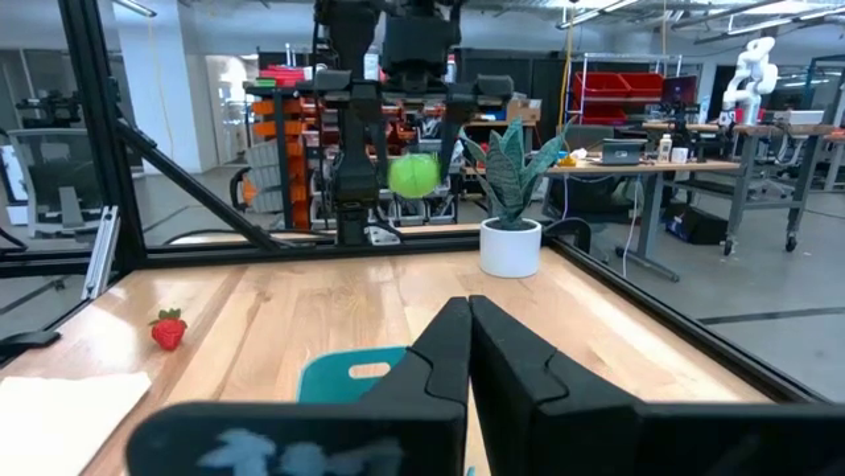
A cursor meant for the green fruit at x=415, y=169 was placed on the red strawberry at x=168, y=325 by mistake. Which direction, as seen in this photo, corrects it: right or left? right
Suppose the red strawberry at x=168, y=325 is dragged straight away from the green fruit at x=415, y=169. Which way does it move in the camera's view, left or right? left
